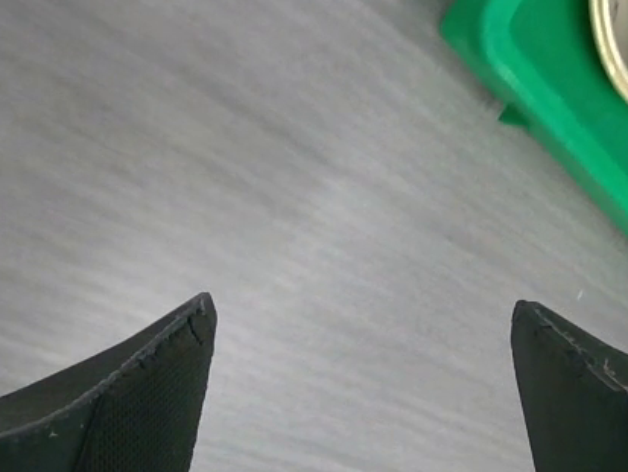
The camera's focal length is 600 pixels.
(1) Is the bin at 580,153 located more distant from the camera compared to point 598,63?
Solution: No
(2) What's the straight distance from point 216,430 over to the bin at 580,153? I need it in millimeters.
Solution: The distance of point 216,430 from the bin at 580,153 is about 202 mm.
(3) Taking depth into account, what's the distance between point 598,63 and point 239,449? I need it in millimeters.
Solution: A string stretched from point 598,63 to point 239,449 would measure 258 mm.
